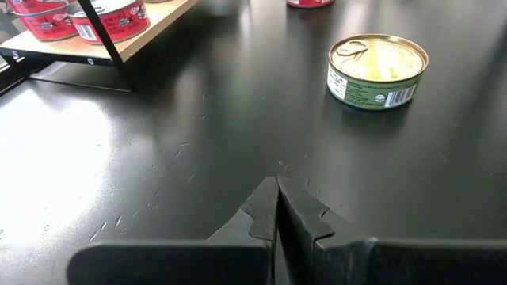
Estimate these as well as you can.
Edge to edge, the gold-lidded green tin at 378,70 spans 8 cm.
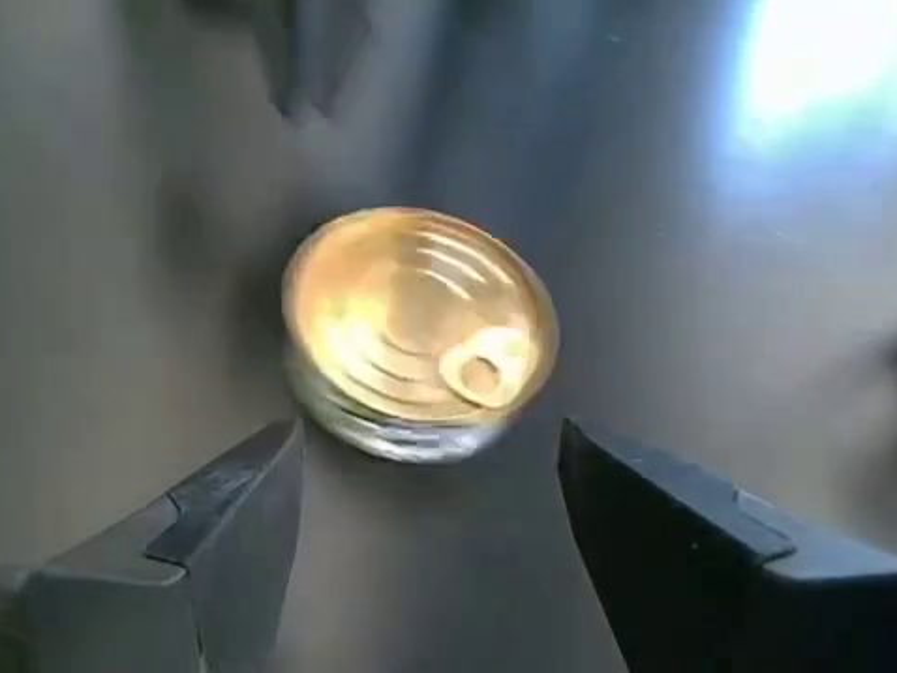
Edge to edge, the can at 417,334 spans 9 cm.
